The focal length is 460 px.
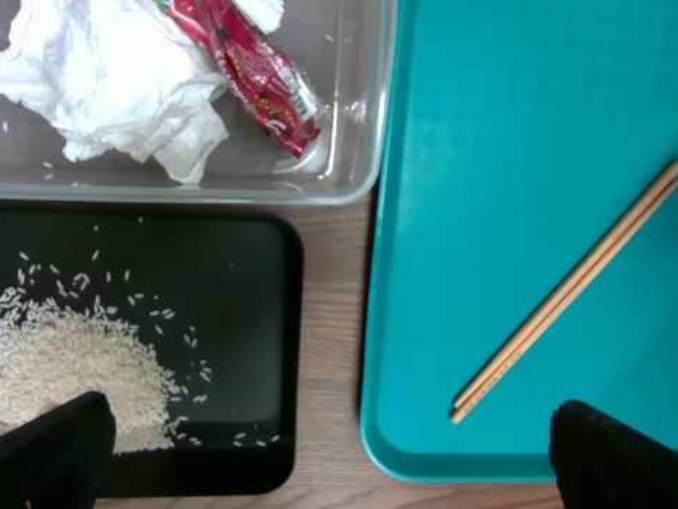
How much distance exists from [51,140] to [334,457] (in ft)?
0.958

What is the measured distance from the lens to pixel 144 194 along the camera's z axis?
0.237 meters

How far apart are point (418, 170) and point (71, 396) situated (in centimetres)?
28.5

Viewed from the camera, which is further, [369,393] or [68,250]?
[369,393]

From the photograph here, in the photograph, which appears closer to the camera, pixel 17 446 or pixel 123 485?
pixel 17 446

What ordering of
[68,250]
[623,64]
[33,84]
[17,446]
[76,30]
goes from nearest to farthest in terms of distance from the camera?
1. [17,446]
2. [76,30]
3. [33,84]
4. [68,250]
5. [623,64]

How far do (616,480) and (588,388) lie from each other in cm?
32.8

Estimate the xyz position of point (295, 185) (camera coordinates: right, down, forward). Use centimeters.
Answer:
(-2.9, -4.5, 30.4)

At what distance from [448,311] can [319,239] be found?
10.8 cm

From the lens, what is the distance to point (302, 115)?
0.909 ft

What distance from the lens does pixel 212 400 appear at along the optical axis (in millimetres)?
327

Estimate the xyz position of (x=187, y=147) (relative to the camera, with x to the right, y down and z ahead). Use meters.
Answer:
(-0.081, -0.057, 0.244)

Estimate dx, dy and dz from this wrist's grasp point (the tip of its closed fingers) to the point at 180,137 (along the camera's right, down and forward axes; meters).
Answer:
(-0.083, -0.096, 0.149)

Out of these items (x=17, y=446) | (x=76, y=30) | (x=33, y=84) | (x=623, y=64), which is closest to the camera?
(x=17, y=446)

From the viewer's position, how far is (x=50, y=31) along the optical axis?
25.4 cm

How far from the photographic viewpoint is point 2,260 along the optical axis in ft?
0.962

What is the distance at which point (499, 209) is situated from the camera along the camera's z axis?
1.074 feet

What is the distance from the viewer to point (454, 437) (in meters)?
0.354

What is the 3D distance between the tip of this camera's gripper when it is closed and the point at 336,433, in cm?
26.9

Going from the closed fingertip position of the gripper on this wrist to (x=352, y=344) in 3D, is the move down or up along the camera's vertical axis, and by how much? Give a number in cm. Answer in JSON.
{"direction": "down", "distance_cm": 3.1}

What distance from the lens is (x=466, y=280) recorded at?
1.093ft

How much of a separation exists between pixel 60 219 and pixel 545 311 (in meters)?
0.345

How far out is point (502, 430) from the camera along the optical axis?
0.357 metres

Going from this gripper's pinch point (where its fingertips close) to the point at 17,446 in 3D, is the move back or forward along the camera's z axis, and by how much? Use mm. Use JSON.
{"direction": "back", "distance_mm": 27}

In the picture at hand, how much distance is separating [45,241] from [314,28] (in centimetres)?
22.0

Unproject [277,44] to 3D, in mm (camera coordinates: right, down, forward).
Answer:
(-39, -132, 288)

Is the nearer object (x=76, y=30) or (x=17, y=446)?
(x=17, y=446)
